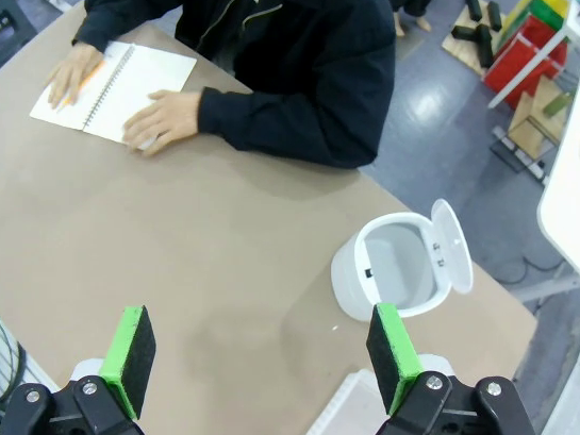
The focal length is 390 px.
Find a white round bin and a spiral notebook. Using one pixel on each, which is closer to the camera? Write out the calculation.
White round bin: pixel (404, 261), depth ≈ 59.4 cm
Spiral notebook: pixel (135, 70), depth ≈ 65.7 cm
Comparison: 59.4 < 65.7
Closer: white round bin
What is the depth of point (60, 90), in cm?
58.8
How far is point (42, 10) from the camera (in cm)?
166.3
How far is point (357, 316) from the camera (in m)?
0.553
